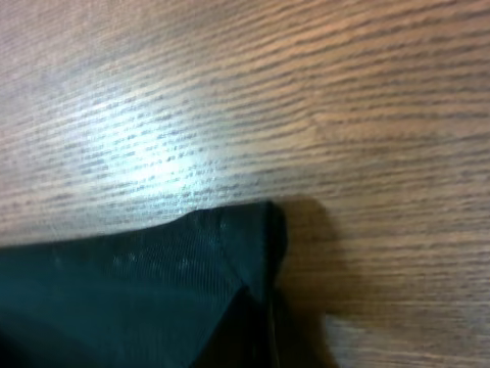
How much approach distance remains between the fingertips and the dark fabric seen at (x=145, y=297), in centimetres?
2.2 centimetres
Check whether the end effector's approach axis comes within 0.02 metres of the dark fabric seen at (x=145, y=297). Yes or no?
no
